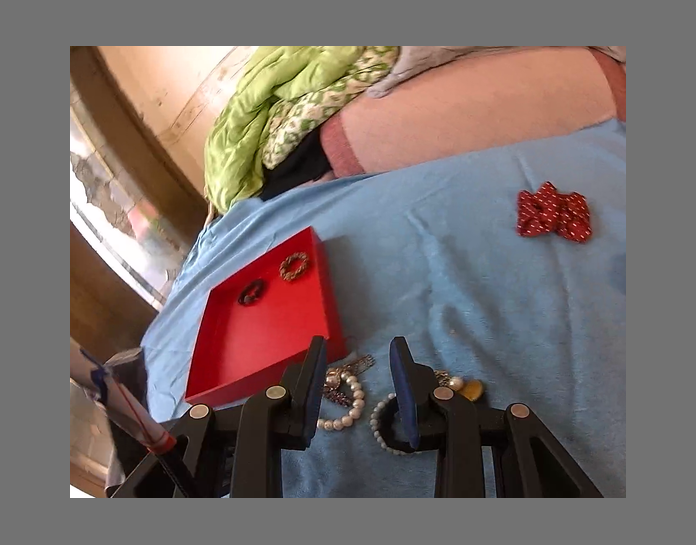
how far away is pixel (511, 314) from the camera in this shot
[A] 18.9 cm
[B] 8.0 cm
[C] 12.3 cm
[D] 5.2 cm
[A] 18.9 cm
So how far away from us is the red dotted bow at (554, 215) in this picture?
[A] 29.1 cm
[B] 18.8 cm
[B] 18.8 cm
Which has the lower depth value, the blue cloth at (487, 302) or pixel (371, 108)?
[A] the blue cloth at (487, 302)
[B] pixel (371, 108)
[A] the blue cloth at (487, 302)
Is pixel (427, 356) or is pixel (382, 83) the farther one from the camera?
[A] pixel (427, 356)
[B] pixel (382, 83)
[B] pixel (382, 83)
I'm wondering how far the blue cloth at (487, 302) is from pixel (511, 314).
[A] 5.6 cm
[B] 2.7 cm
[B] 2.7 cm
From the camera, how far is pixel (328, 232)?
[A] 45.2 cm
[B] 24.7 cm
[A] 45.2 cm
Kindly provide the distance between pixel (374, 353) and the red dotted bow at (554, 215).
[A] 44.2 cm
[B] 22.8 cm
[B] 22.8 cm
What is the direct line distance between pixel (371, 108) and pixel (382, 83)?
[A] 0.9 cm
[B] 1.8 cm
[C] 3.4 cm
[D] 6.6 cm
[D] 6.6 cm
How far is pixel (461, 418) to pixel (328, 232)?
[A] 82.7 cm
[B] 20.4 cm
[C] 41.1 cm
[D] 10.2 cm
[C] 41.1 cm
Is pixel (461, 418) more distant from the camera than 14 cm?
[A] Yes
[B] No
[B] No
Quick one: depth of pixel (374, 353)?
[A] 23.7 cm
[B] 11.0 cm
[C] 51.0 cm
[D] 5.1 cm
[A] 23.7 cm
